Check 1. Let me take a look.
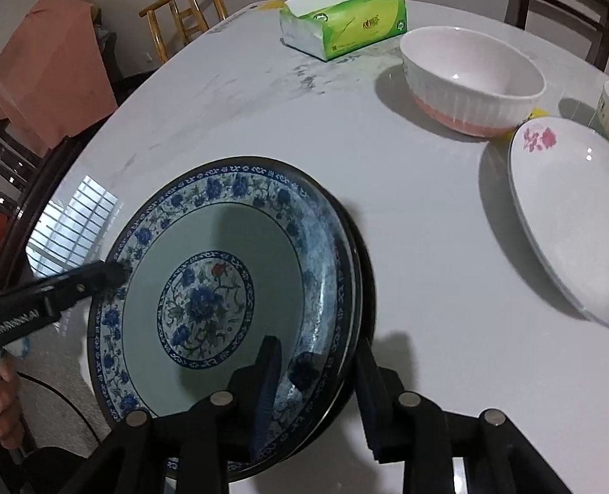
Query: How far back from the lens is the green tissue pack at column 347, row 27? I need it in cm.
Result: 24
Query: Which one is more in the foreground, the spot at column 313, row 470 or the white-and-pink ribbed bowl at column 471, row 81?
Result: spot at column 313, row 470
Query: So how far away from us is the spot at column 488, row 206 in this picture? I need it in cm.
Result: 16
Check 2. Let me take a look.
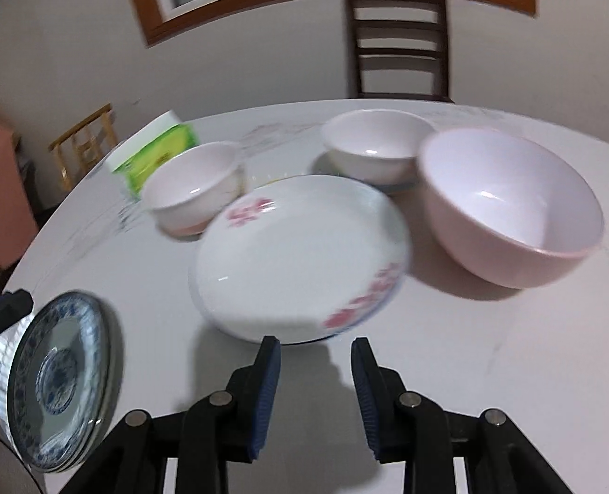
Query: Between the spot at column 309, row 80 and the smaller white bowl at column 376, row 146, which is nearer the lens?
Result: smaller white bowl at column 376, row 146
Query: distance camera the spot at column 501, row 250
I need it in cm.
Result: 13
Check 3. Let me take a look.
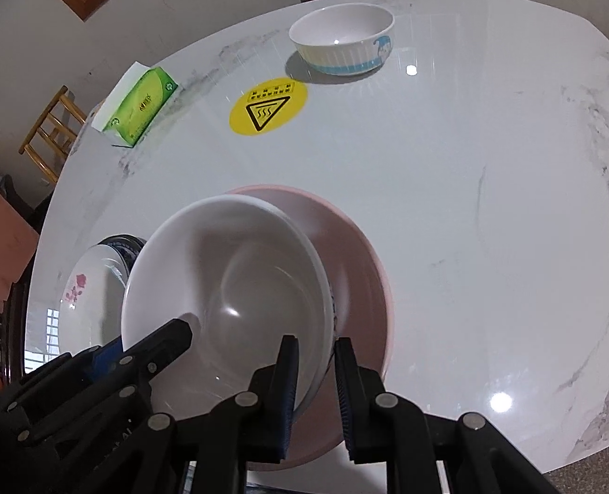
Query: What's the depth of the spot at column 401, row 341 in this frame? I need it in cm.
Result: 18
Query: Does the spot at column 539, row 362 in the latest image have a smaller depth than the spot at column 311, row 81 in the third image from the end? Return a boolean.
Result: True
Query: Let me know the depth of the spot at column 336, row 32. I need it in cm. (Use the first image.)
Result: 24
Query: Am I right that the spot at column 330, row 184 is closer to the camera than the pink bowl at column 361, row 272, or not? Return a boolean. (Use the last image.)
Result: False
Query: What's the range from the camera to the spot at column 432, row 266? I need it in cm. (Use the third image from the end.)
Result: 16
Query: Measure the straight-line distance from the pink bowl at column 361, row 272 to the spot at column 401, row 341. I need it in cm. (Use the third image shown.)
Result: 9
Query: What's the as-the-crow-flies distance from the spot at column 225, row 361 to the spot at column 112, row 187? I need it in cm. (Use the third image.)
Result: 36
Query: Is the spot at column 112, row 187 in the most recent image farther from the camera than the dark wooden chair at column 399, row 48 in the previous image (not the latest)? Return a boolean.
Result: False
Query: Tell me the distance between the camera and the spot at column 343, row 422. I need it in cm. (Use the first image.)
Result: 13
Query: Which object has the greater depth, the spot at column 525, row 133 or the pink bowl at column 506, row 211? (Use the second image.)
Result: spot at column 525, row 133
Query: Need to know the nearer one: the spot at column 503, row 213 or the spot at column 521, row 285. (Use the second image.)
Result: spot at column 521, row 285
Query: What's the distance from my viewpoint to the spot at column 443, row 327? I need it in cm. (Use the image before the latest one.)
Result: 18
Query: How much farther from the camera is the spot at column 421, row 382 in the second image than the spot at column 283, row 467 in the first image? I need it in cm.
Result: 3
